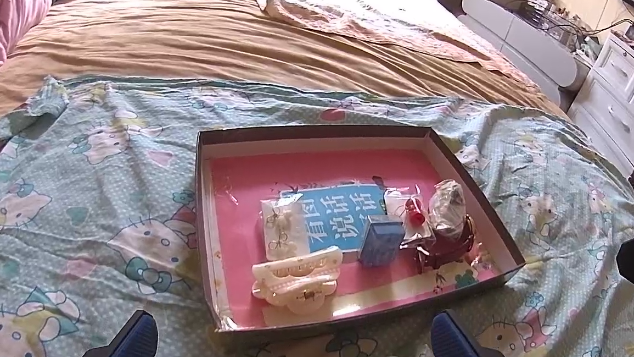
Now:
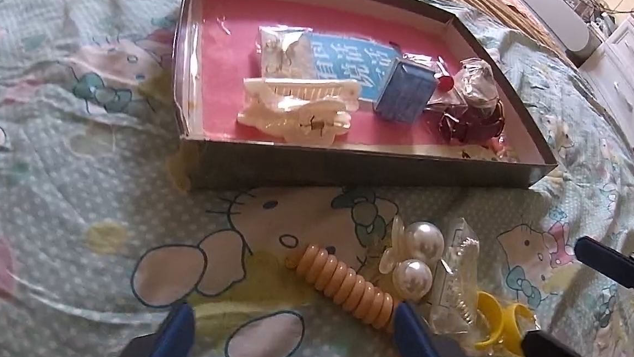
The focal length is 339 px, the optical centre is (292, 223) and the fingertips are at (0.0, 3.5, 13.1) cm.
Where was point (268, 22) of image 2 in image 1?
[267, 185]
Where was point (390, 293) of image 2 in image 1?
out of view
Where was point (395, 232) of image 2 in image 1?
out of view
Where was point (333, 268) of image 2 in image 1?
out of view
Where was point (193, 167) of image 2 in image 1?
[226, 341]
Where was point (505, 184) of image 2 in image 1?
[477, 292]
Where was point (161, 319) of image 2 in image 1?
out of view
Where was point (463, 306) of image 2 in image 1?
out of view
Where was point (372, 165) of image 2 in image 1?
[353, 320]
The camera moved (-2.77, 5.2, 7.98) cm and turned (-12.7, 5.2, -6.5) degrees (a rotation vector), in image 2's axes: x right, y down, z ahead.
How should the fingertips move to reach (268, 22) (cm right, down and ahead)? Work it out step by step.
In image 1: (267, 185)
Lens distortion: too large to triangulate
Depth ≈ 25.6 cm
Right of the camera ≈ -2.0 cm
Down from the camera ≈ -17.3 cm
From the fingertips = (right, down, depth) - fingertips = (-2.0, -17.3, 25.6) - (0.0, 3.5, 13.1) = (-2.0, -20.8, 12.5) cm
Is that point where the fingertips would close? no
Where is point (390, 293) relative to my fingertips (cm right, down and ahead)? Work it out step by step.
In image 1: out of view, so can't triangulate
Depth ≈ 16.0 cm
Right of the camera ≈ 4.8 cm
Down from the camera ≈ 3.5 cm
From the fingertips = (right, down, depth) - fingertips = (4.8, 3.5, 16.0) - (0.0, 3.5, 13.1) = (4.8, 0.0, 2.9) cm
Is that point where the fingertips would close? no
